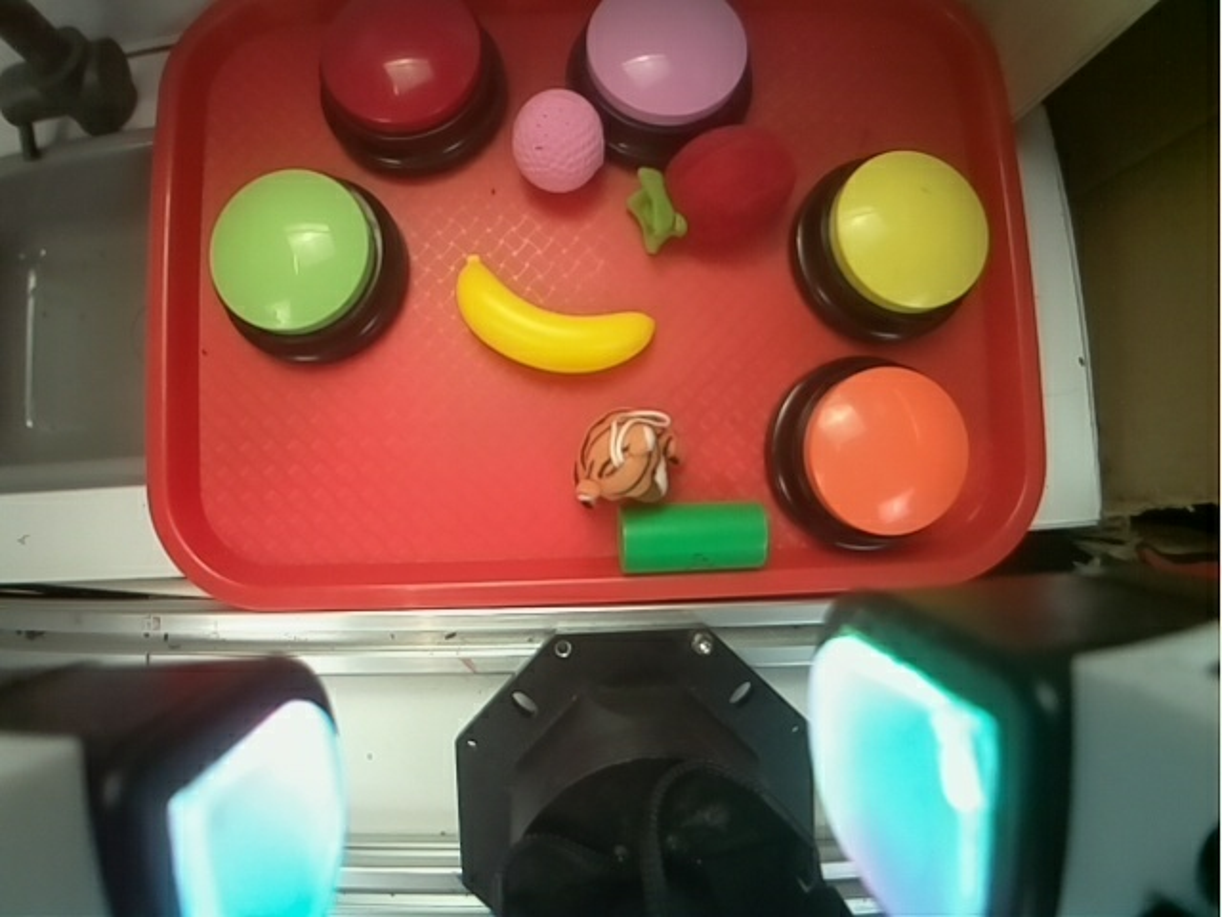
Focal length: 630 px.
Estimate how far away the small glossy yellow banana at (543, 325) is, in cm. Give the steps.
Actual size ≈ 8.2 cm
Opposite edges: (457, 296), (634, 356)
Apparent size = sqrt((634 - 457)^2 + (356 - 296)^2) = 187 px
Distance = focal length * actual size / apparent size = 630 * 8.2 / 187 = 27.6 cm
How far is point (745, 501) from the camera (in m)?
0.277
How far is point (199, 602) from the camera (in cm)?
28.4
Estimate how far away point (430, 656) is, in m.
0.285
